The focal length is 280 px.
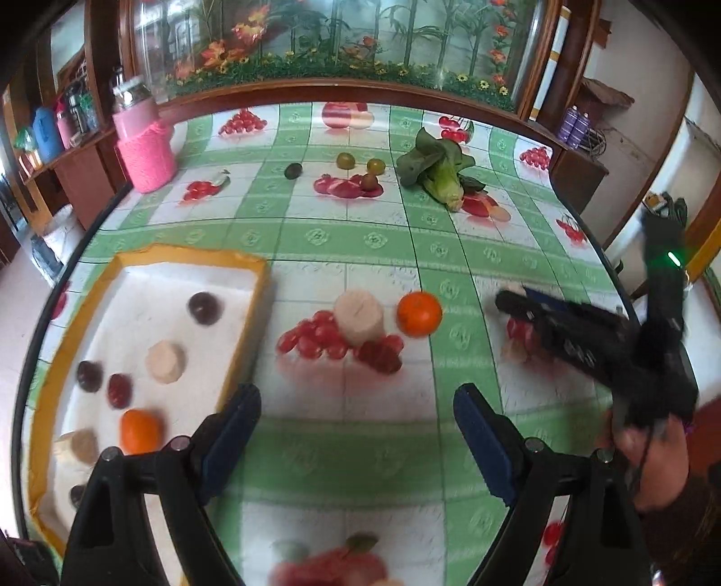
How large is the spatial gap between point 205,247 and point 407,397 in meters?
0.239

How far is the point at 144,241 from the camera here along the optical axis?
0.252m

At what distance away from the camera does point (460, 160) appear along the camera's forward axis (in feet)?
1.044

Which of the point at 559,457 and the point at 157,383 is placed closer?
the point at 559,457

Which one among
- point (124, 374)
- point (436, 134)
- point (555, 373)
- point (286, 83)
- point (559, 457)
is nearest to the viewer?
point (559, 457)

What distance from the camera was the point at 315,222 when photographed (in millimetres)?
279

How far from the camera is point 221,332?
0.659 feet

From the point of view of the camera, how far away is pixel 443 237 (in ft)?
0.943

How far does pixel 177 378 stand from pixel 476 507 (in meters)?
0.240

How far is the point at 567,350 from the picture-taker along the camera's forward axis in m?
0.121

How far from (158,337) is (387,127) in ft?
1.505

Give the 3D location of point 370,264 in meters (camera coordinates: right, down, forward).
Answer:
(0.013, -0.043, 0.255)

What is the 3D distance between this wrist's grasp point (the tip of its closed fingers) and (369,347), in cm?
7.4

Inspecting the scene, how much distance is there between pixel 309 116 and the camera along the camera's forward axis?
1.281 ft

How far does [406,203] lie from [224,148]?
1.086ft

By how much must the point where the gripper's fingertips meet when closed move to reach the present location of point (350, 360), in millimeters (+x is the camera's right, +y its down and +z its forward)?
(-4, 2, 72)

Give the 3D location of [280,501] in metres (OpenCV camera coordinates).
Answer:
(-0.049, 0.122, 0.142)

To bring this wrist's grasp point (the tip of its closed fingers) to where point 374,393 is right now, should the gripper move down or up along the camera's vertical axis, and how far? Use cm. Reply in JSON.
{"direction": "down", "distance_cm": 2.4}

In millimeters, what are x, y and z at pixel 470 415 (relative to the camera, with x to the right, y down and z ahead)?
(43, 39, 92)

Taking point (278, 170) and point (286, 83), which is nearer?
point (278, 170)

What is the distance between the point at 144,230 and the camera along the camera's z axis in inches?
10.33

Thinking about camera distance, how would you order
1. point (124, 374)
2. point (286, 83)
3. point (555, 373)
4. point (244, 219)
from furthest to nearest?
point (286, 83), point (244, 219), point (555, 373), point (124, 374)

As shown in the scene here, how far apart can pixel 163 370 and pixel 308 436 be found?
0.382 feet

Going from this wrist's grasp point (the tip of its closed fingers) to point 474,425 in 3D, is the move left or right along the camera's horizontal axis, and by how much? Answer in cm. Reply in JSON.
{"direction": "right", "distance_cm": 4.3}

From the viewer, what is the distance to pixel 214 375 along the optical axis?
0.597 ft

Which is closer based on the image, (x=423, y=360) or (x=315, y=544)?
(x=315, y=544)

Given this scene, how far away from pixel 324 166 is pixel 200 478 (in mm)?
385
